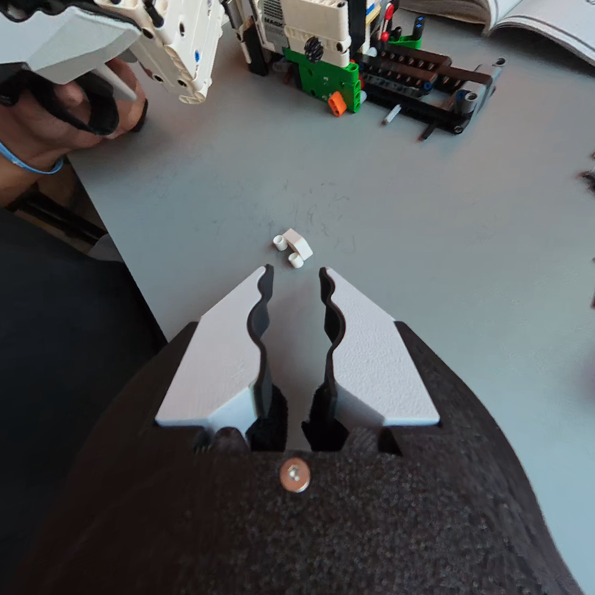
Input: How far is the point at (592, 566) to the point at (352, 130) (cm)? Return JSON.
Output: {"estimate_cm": 28}
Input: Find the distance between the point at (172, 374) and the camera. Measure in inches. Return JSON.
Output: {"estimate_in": 3}
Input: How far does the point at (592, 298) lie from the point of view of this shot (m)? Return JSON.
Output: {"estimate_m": 0.14}
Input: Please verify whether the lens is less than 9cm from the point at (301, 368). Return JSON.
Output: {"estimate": false}
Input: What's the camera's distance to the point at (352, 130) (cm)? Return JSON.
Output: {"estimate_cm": 21}
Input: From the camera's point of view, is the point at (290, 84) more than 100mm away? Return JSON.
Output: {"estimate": true}
